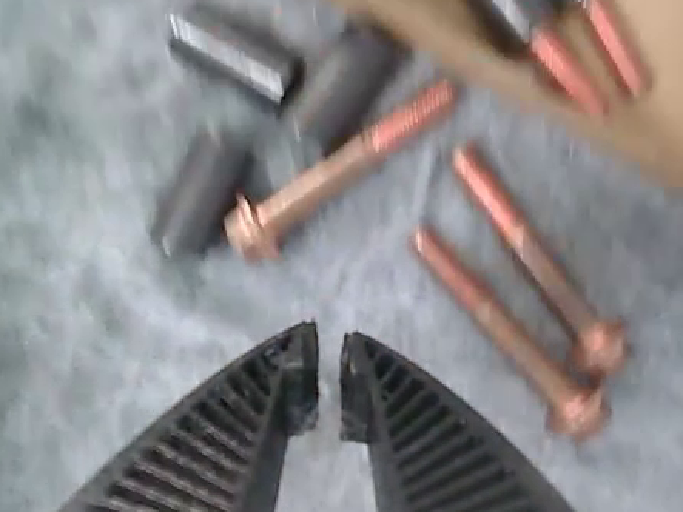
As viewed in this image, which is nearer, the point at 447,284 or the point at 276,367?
the point at 276,367

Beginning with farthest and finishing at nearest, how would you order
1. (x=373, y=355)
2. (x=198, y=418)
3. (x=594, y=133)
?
(x=594, y=133) > (x=373, y=355) > (x=198, y=418)

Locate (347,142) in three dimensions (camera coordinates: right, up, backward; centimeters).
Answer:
(0.2, 3.4, -20.5)

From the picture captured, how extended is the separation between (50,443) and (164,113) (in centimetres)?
10.4

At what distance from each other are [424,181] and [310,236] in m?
0.04

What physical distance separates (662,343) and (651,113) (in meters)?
0.07

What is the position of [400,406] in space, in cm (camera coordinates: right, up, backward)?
(1.0, -2.5, -11.6)

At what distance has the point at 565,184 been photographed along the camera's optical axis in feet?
0.67

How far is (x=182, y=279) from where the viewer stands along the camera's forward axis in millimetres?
212

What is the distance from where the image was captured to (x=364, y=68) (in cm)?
20.1

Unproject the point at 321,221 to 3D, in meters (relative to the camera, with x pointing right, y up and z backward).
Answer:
(-0.006, 0.010, -0.208)

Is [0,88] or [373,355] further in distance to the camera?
[0,88]

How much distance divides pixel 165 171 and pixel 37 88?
1.83 inches

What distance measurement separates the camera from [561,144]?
0.20 m

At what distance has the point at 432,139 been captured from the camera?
20.8 cm

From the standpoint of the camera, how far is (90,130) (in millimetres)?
215

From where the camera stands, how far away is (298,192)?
202 millimetres

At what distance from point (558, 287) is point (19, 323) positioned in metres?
0.16

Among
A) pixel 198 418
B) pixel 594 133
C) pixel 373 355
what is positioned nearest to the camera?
pixel 198 418

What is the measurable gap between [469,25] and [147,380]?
143mm

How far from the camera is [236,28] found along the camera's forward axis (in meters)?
0.21

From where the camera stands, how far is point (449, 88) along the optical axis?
204 millimetres
